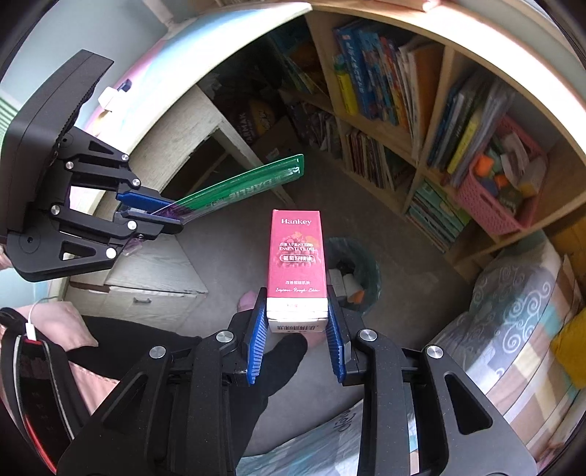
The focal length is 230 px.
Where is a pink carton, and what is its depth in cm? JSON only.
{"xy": [297, 294], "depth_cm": 10.2}
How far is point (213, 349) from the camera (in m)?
0.067
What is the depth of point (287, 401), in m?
0.760
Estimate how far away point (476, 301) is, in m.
0.476
